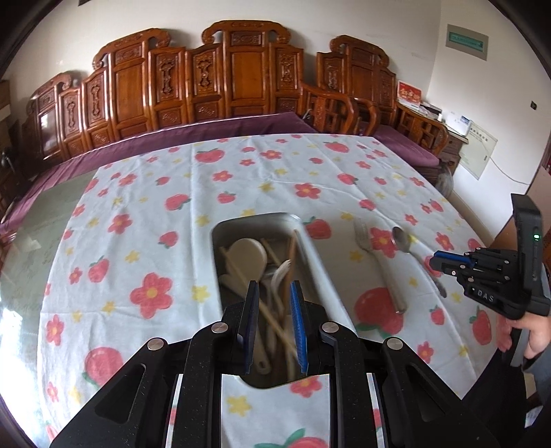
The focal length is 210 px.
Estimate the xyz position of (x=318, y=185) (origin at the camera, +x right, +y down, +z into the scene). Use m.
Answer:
(0.093, -0.106, 0.443)

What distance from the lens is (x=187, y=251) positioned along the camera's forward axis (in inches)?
11.93

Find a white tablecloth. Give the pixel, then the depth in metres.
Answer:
(241, 179), 0.439 metres

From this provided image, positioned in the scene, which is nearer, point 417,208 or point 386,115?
point 417,208

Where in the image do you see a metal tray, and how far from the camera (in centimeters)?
[220, 234], 27.5 centimeters

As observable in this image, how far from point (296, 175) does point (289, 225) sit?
20.4 centimetres

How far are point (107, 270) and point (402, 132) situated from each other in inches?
70.66

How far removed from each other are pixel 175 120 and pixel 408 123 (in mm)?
1581

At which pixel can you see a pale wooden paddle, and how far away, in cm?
(248, 256), 27.2 cm

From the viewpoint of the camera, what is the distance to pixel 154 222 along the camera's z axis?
13.32 inches

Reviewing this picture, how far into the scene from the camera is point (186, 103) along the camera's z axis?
3.113 feet

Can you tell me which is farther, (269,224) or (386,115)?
(386,115)

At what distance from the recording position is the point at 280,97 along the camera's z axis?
1083 mm

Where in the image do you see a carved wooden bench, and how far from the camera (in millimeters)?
(241, 79), 965 millimeters

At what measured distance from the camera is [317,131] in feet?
3.342

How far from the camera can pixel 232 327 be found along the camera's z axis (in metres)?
0.082

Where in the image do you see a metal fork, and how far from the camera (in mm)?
[378, 262], 310 mm

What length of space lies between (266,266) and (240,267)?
3.5 cm

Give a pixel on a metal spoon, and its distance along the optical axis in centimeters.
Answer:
(403, 239), 33.8 centimeters

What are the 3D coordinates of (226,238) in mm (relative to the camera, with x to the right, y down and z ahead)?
(-67, 6, 286)

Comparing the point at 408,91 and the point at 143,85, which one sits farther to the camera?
the point at 408,91

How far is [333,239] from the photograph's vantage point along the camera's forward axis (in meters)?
0.340

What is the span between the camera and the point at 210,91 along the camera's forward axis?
956 millimetres
